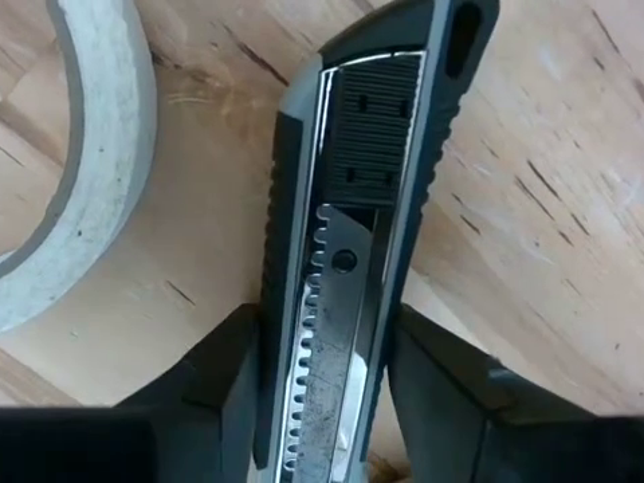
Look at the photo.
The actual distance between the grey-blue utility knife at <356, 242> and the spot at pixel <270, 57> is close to 4.6 centimeters.
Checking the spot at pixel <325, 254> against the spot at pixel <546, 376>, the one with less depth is the spot at pixel <325, 254>.
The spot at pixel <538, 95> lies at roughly 11.0 centimeters from the camera.
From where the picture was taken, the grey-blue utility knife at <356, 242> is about 9.0 centimeters away.
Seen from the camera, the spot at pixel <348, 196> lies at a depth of 8.6 centimeters.
